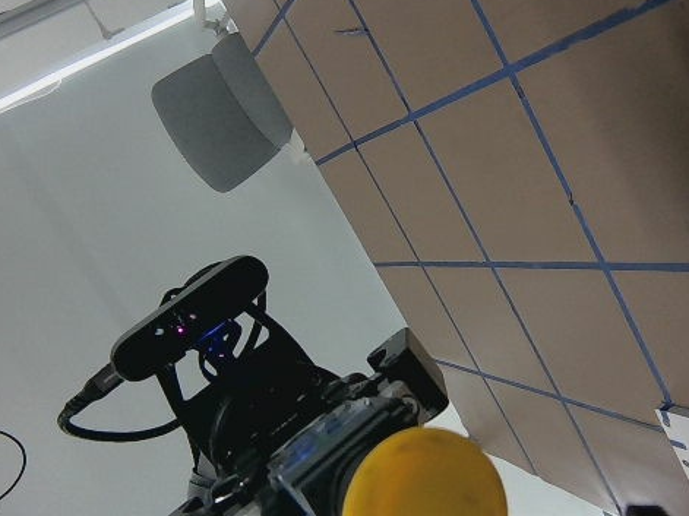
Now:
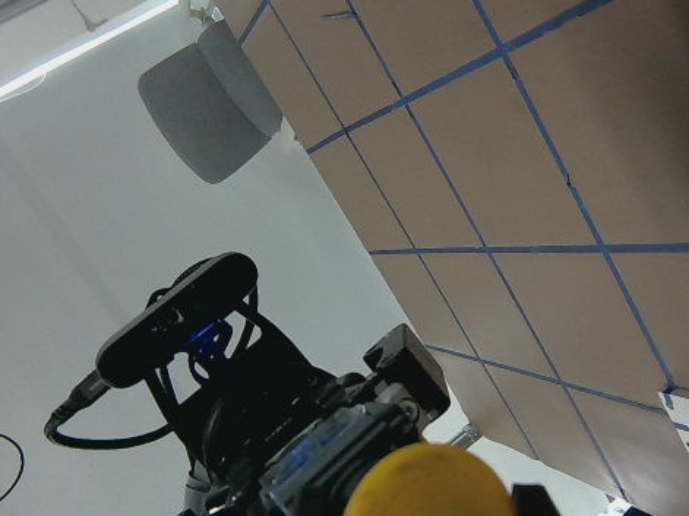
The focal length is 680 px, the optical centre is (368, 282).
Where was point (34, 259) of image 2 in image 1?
[43, 261]
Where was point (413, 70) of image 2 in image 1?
[422, 87]
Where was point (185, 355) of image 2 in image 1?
[195, 353]
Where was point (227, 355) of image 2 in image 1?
[235, 354]
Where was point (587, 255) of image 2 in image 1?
[588, 271]
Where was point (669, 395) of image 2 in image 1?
[666, 412]
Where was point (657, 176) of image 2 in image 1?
[657, 196]
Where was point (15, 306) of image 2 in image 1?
[22, 307]
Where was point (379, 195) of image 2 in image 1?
[386, 207]
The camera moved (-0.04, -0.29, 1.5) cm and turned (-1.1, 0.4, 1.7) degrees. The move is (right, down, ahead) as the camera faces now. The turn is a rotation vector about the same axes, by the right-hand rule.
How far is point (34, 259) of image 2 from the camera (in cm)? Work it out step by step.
Match in image 1: (43, 261)
Lens distortion: small
With the camera's turn undone = (43, 261) rotated by (1.1, -0.4, -1.7) degrees = (36, 258)
Parallax in x = 36 - 34 = 2 px, too small to triangulate
Depth ≈ 223.9 cm
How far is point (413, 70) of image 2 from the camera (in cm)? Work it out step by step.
Match in image 1: (422, 87)
Lens distortion: small
With the camera's turn undone = (422, 87) rotated by (1.1, -0.4, -1.7) degrees = (411, 71)
Parallax in x = 411 - 413 = -2 px, too small to triangulate
Depth ≈ 84.8 cm
